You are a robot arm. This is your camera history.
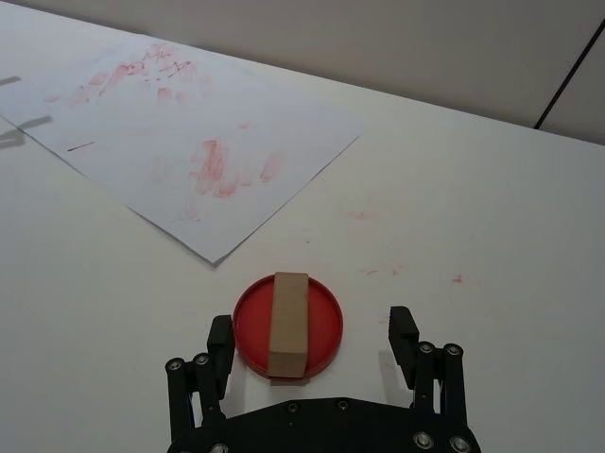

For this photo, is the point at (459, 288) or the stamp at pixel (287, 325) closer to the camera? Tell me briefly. Going with the stamp at pixel (287, 325).
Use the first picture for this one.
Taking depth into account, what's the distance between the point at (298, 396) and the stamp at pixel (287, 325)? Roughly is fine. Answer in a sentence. I get 43 mm.
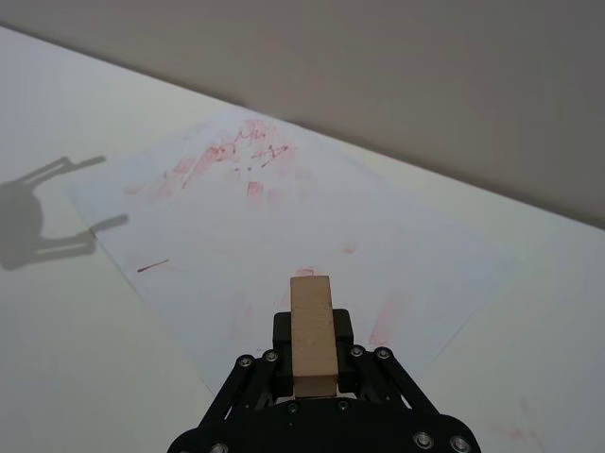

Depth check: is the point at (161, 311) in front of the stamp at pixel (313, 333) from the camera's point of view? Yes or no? No.
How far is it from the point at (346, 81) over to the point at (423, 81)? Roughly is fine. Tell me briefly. Just about 63 mm.
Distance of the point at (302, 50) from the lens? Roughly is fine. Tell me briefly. Depth: 304 mm.
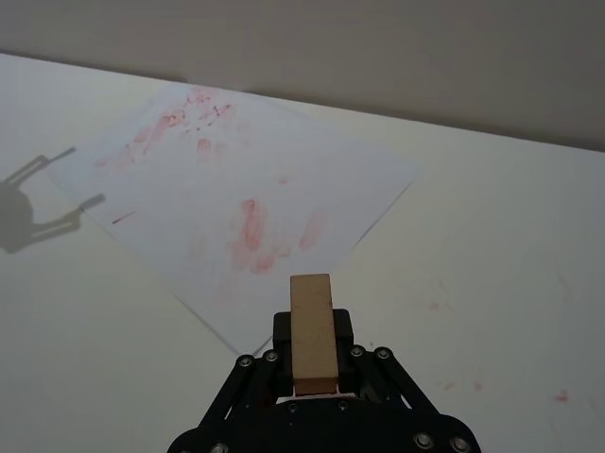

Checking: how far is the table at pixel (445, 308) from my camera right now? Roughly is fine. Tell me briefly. 238 mm.
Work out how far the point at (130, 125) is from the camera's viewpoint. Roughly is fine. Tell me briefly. 369 mm, roughly.
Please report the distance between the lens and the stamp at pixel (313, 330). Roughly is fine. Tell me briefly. Roughly 151 mm from the viewpoint.
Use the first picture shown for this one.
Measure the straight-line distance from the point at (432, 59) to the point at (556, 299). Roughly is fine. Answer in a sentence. The distance is about 245 mm.
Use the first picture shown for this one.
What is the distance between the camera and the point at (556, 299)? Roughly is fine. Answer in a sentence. The camera is 248 mm from the point at (556, 299).
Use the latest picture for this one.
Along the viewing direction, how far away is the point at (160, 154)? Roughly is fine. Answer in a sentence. The depth is 342 mm.
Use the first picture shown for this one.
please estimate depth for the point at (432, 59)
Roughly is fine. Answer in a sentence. It's roughly 361 mm from the lens.
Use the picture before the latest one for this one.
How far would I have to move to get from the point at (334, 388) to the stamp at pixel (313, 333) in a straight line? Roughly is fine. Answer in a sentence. That's roughly 22 mm.
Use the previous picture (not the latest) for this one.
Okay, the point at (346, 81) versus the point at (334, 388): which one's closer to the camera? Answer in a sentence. That's the point at (334, 388).
